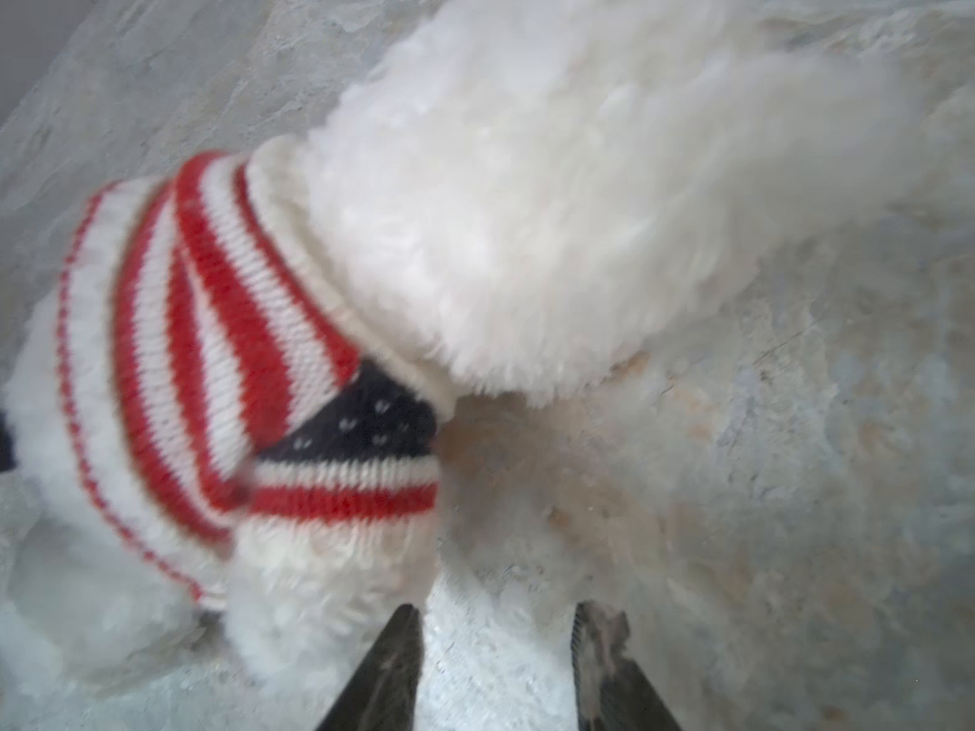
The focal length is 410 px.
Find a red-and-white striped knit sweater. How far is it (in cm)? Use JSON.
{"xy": [236, 415], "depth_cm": 8.9}
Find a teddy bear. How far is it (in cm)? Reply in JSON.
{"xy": [553, 184], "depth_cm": 7.8}
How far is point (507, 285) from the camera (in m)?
0.084
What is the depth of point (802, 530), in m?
0.133
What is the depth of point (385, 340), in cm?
10.0
